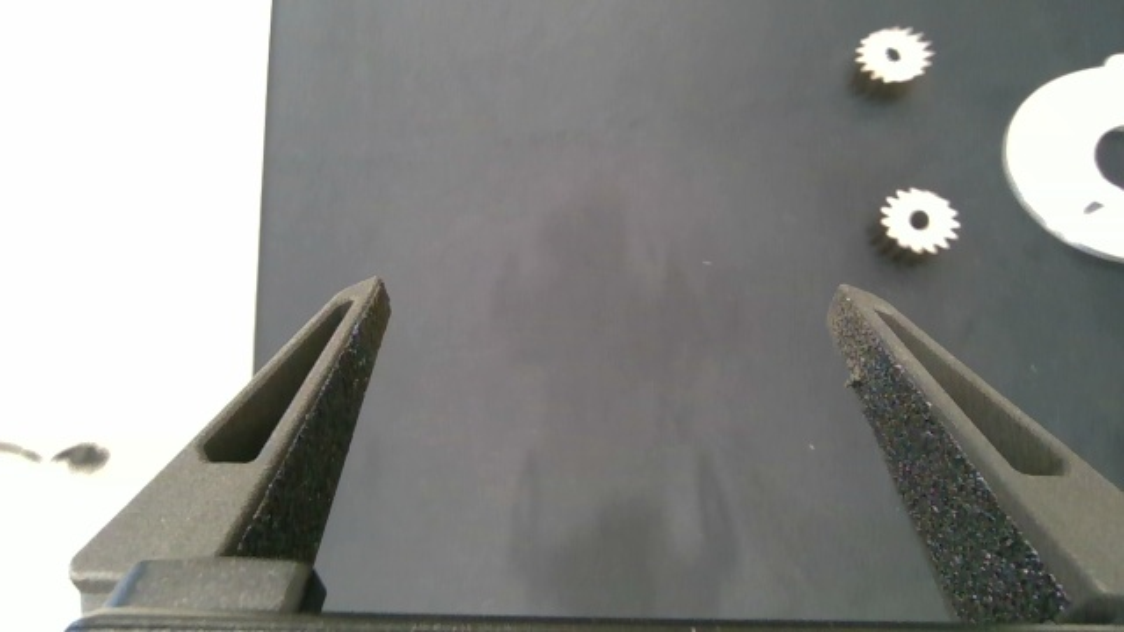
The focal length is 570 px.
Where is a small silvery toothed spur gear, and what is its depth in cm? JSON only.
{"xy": [896, 53], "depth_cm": 37.7}
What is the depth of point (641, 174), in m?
0.396
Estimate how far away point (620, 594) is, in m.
0.323
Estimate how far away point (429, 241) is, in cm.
39.8
